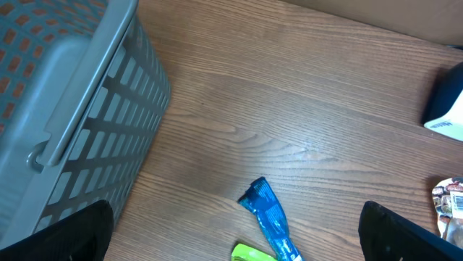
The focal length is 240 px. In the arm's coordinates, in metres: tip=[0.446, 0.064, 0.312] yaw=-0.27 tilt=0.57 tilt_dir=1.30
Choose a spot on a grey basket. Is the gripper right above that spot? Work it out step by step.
Grey basket: pixel (85, 88)
Spot straight below the gripper: (231, 171)
Error right in the picture ≈ -0.095 m
Error up in the picture ≈ 0.066 m
Picture right, in the arm's axes = (cos(yaw), sin(yaw)) = (cos(-0.27), sin(-0.27)) = (0.964, -0.267)
Picture up, in the arm's axes = (-sin(yaw), cos(yaw)) = (0.267, 0.964)
Move = error right · picture right + error up · picture up = -0.095 · (0.964, -0.267) + 0.066 · (0.267, 0.964) = (-0.074, 0.089) m
Goal = tip + move = (0.446, 0.064) + (-0.074, 0.089) = (0.372, 0.153) m
Distance to move = √((-0.074)² + 0.089²) = 0.116 m
Lined up (within 0.02 m)? 0.116 ≥ 0.02, so no
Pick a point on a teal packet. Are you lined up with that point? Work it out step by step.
Teal packet: pixel (259, 200)
Spot straight below the gripper: (231, 171)
Error right in the picture ≈ 0.045 m
Error up in the picture ≈ -0.044 m
Picture right, in the arm's axes = (cos(yaw), sin(yaw)) = (cos(-0.27), sin(-0.27)) = (0.964, -0.267)
Picture up, in the arm's axes = (-sin(yaw), cos(yaw)) = (0.267, 0.964)
Move = error right · picture right + error up · picture up = 0.045 · (0.964, -0.267) + (-0.044) · (0.267, 0.964) = (0.032, -0.054) m
Goal = tip + move = (0.446, 0.064) + (0.032, -0.054) = (0.478, 0.010) m
Distance to move = √(0.032² + (-0.054)²) = 0.063 m
Lined up (within 0.02 m)? 0.063 ≥ 0.02, so no
